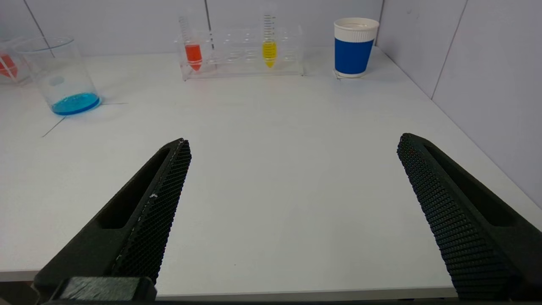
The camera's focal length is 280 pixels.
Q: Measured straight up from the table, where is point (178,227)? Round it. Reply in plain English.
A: It's 0 cm up.
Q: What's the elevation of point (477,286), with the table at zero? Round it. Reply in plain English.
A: It's 14 cm up.
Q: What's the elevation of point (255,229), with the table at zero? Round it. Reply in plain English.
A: Its height is 0 cm.
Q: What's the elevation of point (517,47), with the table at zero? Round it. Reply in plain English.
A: Its height is 11 cm.
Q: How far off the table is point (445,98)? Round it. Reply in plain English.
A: It's 2 cm up.
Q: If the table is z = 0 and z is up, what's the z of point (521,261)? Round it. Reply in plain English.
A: It's 15 cm up.
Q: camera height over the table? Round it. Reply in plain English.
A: It's 21 cm up.
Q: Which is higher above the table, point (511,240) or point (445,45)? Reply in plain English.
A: Point (511,240) is higher.
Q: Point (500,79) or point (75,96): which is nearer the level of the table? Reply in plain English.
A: Point (75,96) is lower.
